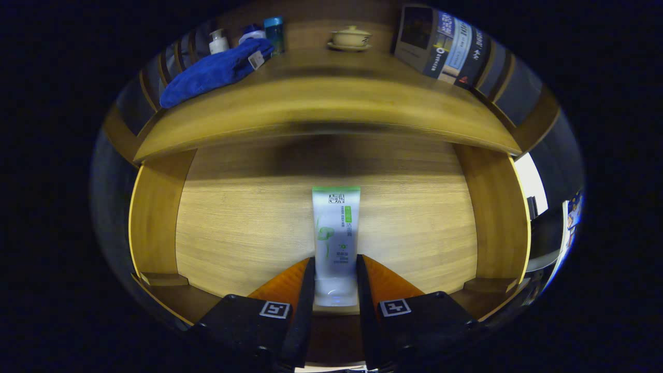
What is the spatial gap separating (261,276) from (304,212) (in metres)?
0.111

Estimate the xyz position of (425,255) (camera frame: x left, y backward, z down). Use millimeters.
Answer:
(-118, -188, 93)

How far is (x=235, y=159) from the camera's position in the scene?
0.775ft

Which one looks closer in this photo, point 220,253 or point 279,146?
point 220,253

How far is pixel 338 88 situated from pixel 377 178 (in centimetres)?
14.1

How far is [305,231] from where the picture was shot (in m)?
0.197

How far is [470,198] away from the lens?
0.222 metres

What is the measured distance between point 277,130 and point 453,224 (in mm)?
262

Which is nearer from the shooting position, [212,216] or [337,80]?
[337,80]

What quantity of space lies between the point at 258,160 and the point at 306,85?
0.472ft

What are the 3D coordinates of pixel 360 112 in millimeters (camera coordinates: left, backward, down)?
(-21, -129, -79)

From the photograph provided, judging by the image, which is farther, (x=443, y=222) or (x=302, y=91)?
(x=443, y=222)

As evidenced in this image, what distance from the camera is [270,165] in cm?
23.2

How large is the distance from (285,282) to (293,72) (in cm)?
27.4

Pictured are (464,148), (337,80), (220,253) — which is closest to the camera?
(337,80)

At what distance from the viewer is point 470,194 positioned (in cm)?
22.7

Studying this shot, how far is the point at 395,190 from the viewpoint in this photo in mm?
220

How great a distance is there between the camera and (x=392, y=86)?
0.508ft

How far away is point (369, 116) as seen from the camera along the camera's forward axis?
0.127 m

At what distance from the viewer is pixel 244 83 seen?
16.5 cm

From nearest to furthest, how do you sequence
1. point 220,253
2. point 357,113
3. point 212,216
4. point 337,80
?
point 357,113 < point 337,80 < point 220,253 < point 212,216

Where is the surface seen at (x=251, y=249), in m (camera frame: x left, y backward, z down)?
(0.108, -0.186, 0.082)
